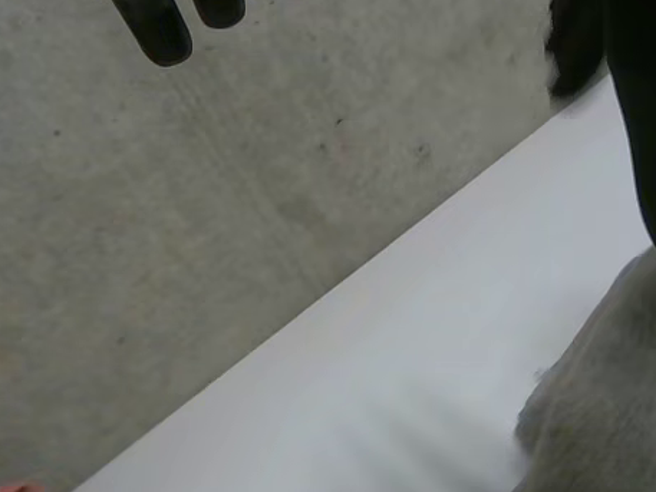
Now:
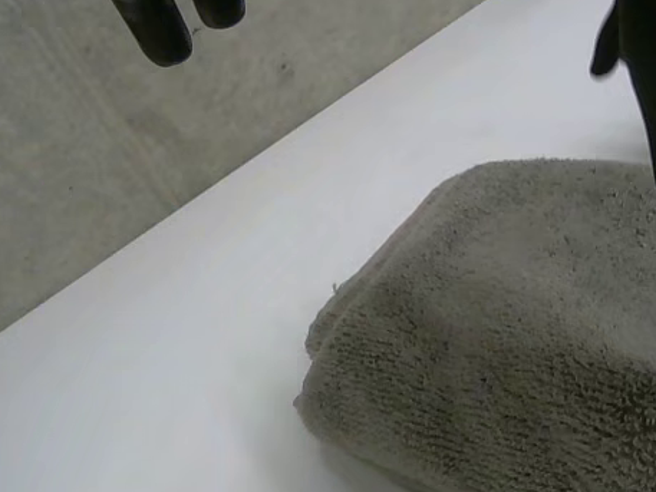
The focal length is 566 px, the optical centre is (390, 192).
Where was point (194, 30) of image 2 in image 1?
[338, 121]
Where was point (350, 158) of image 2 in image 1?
[504, 236]
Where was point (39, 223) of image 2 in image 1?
[202, 310]
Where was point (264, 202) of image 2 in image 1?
[418, 285]
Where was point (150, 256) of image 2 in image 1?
[305, 341]
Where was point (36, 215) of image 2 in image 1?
[200, 303]
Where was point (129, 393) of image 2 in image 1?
[310, 487]
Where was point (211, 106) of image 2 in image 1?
[355, 192]
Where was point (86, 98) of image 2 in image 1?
[244, 190]
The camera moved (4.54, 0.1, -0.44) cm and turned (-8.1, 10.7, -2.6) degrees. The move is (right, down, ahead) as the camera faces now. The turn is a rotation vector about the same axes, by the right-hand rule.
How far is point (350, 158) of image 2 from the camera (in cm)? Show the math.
Match in image 1: (504, 236)
Lens distortion: small
Without the rotation = (504, 236) rotated by (8.1, -10.7, 2.6) degrees = (396, 158)
Disparity in x = 396 - 350 = 46 px
Pixels from centre = 396 - 390 = 6 px
Depth = (focal length · move right - pixels from centre · move ahead) / disparity = (566 · 4.54 - 6 · (-0.44)) / 46 = (2569.64 - (-2.64)) / 46 = 2572.28 / 46 = 55.9 cm
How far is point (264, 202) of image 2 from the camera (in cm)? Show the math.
Match in image 1: (418, 285)
Lens distortion: small
Without the rotation = (418, 285) rotated by (8.1, -10.7, 2.6) degrees = (310, 203)
Disparity in x = 310 - 264 = 46 px
Pixels from centre = 310 - 390 = -80 px
Depth = (focal length · move right - pixels from centre · move ahead) / disparity = (566 · 4.54 - (-80) · (-0.44)) / 46 = (2569.64 - 35.2) / 46 = 2534.44 / 46 = 55.1 cm
